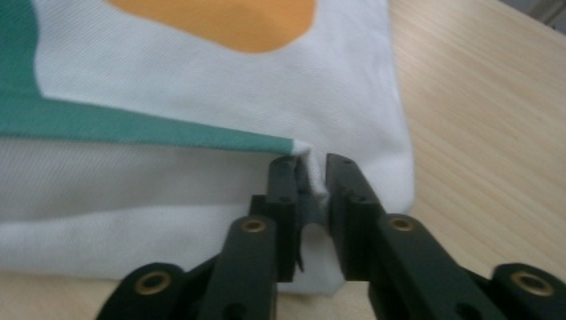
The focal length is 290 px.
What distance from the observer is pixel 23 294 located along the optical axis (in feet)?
0.317

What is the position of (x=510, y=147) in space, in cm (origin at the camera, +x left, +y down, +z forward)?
(-15.9, -0.9, 20.0)

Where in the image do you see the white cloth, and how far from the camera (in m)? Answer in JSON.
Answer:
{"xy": [200, 194], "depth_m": 0.121}

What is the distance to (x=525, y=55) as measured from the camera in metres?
0.263

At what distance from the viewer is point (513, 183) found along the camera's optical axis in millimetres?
185

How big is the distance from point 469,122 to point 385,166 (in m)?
0.099

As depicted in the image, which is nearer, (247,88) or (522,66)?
(247,88)

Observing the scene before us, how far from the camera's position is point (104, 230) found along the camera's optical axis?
0.106 m

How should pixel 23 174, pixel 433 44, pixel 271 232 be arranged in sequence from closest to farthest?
pixel 271 232 → pixel 23 174 → pixel 433 44

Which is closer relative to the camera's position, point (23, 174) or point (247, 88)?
point (23, 174)

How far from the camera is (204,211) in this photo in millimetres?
120

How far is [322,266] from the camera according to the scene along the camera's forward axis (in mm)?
108

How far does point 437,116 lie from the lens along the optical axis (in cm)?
20.1

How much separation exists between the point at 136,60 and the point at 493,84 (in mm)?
261

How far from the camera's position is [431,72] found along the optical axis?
0.736ft

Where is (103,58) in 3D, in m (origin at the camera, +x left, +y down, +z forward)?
(0.096, -0.055, 0.154)

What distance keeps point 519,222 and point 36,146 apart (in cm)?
24.3
